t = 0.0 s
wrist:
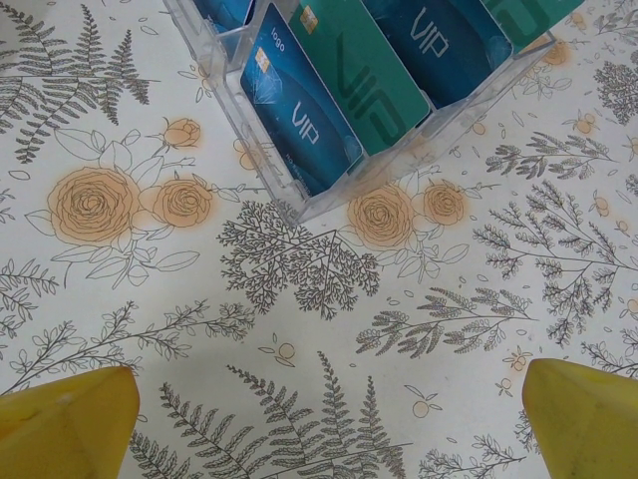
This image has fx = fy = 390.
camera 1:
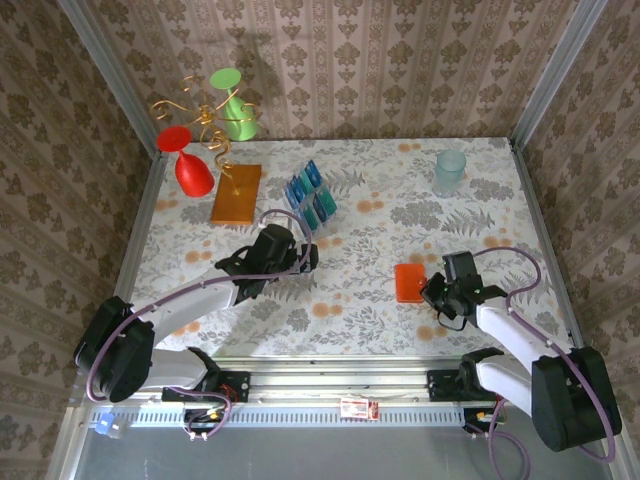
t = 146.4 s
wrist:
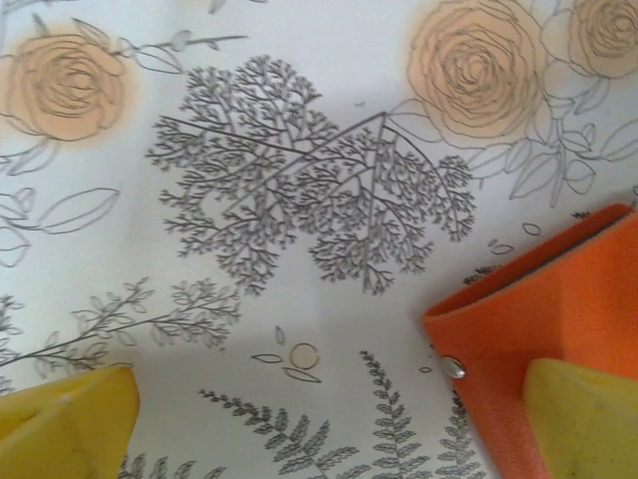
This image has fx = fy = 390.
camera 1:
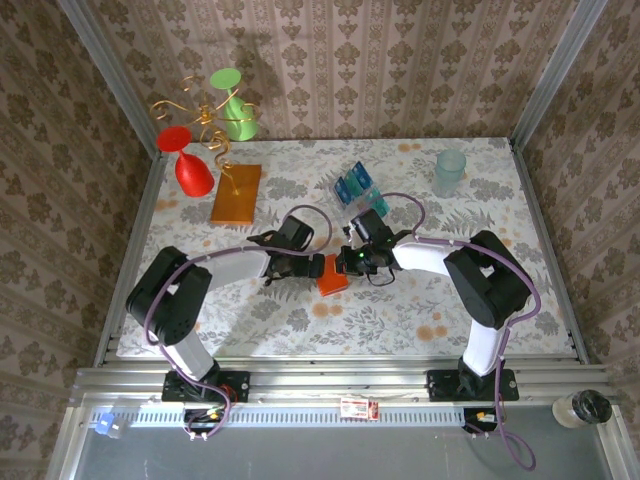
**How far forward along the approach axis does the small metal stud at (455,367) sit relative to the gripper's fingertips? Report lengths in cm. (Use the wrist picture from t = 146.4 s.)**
About 0.6 cm, forward only.

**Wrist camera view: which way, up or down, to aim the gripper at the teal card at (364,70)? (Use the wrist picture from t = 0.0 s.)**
Should be up.

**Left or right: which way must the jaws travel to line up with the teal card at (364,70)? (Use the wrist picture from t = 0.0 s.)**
Hmm, right.

